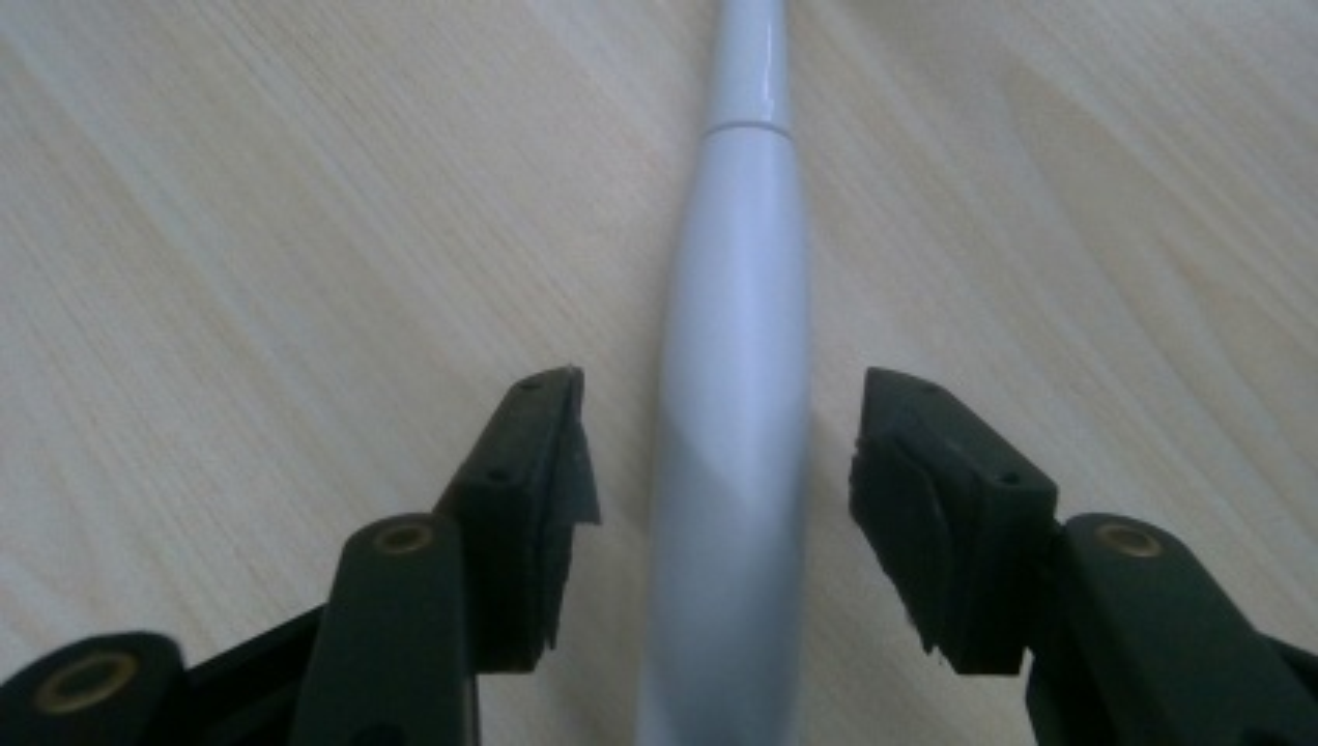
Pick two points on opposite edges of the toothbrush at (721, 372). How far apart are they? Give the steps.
Physical size ≈ 2.1 cm
Edge pixels: (664, 370), (807, 377)
Size in pixels = √((807 − 664)² + (377 − 370)²) = 143 px
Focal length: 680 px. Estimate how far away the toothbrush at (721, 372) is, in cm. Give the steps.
Depth = focal length × physical size ÷ size in pixels = 680 × 2.1 ÷ 143 = 10.0 cm
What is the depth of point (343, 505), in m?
0.12
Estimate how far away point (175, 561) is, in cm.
12.3
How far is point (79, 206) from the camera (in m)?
0.13
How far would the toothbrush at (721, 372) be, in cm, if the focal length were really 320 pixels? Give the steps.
Depth = focal length × physical size ÷ size in pixels = 320 × 2.1 ÷ 143 = 4.7 cm
